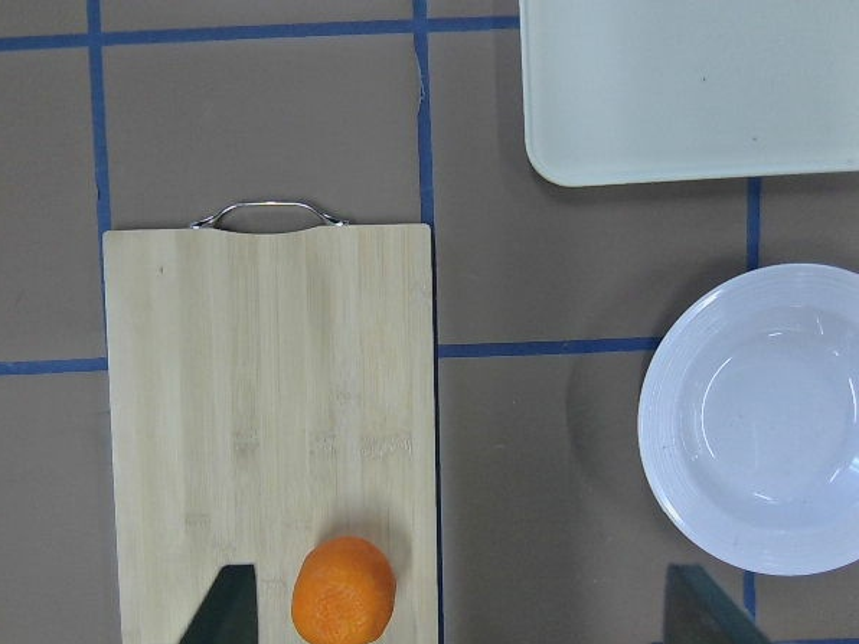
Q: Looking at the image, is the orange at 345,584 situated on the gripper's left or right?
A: left
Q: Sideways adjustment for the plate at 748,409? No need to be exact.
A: 25 cm right
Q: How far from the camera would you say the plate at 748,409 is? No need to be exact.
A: 50 cm
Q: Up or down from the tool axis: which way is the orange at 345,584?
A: down
